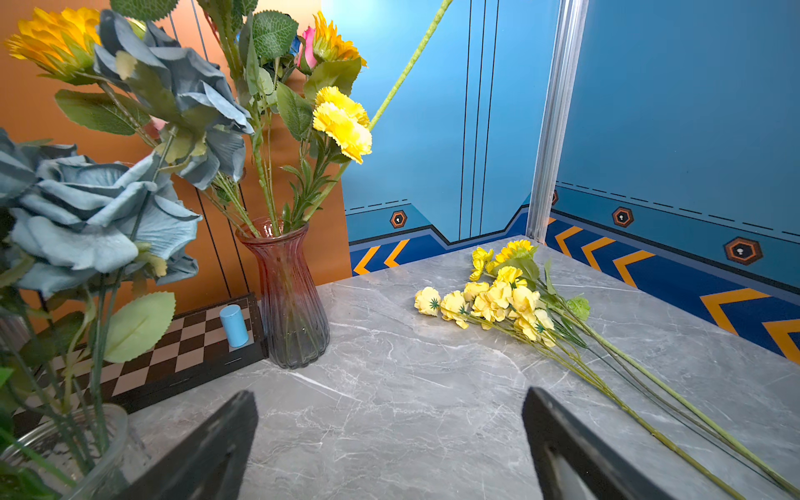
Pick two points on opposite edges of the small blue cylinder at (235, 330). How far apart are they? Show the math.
Physical span ≈ 6.7 cm
Opposite edges: (228, 306), (241, 347)
Span in pixels = √((241 - 228)² + (347 - 306)²) = 43 px
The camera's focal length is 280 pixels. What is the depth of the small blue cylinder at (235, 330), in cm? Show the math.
Depth = focal length × physical span / span in pixels = 280 × 6.7 / 43 = 43.6 cm
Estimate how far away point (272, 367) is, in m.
0.454
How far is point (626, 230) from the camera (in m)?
0.652
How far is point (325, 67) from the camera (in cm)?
30.6
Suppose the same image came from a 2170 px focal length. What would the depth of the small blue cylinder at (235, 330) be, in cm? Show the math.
Depth = focal length × physical span / span in pixels = 2170 × 6.7 / 43 = 338.1 cm
